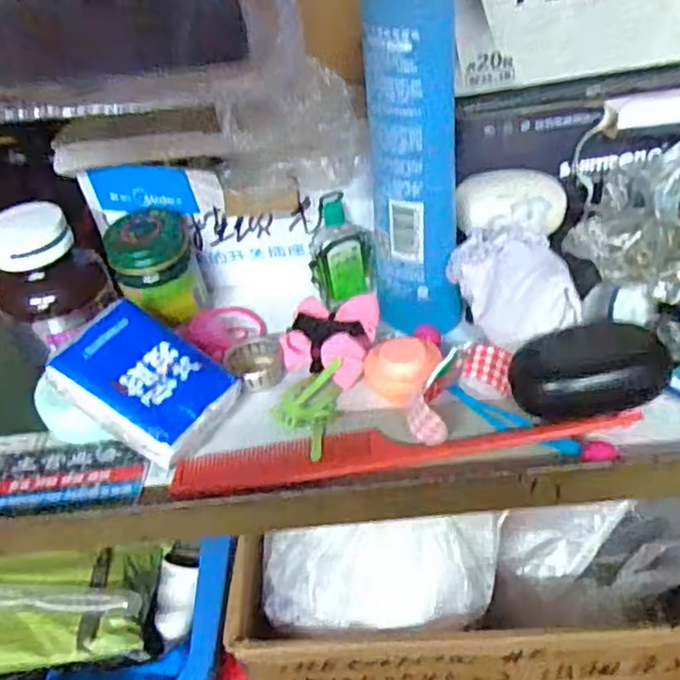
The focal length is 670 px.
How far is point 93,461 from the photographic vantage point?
323 millimetres

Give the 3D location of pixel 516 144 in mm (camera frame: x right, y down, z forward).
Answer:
(96, -107, 366)

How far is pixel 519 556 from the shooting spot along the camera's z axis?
549 mm

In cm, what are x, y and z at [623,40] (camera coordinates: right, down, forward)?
(14.4, -15.2, 34.0)

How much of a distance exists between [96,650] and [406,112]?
0.458 metres

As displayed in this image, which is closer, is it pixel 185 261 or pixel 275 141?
pixel 275 141

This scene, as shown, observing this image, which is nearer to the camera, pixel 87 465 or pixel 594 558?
pixel 87 465

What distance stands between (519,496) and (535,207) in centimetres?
14.0

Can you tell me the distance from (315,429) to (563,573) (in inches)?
12.70

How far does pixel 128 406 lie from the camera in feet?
0.997

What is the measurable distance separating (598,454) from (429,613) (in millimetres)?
231

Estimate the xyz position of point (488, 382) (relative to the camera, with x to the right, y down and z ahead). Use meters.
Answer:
(0.071, 0.021, 0.323)

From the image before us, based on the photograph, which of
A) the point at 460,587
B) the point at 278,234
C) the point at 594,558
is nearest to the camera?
the point at 278,234

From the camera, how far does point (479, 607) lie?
475 mm

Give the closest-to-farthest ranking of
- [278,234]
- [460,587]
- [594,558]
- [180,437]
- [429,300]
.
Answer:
[180,437], [429,300], [278,234], [460,587], [594,558]

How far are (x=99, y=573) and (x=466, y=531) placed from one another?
1.000 ft

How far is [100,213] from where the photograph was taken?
0.387m

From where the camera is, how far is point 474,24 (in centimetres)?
33.6

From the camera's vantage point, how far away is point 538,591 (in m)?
0.528

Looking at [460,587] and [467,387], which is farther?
[460,587]

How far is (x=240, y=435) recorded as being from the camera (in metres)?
0.336

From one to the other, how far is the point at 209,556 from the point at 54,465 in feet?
0.781

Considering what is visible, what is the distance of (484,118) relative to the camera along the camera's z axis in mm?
360
